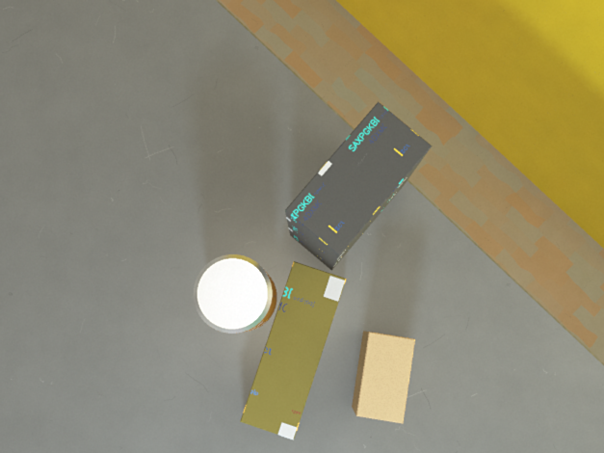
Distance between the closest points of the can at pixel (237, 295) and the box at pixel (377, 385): 8.8 cm
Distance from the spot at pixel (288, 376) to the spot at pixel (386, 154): 23.8 cm
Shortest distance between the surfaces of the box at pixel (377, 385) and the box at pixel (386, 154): 6.6 cm
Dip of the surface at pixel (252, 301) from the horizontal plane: 0°
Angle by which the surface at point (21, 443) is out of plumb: 90°
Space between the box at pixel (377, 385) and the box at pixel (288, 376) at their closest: 3.3 cm
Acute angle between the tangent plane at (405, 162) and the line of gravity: 90°
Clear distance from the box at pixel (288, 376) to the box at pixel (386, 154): 0.6 cm
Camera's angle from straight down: 6°
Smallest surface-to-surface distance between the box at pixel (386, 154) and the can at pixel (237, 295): 4.3 cm
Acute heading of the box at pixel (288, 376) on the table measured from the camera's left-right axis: 72°
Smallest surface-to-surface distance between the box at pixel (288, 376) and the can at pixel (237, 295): 0.4 cm
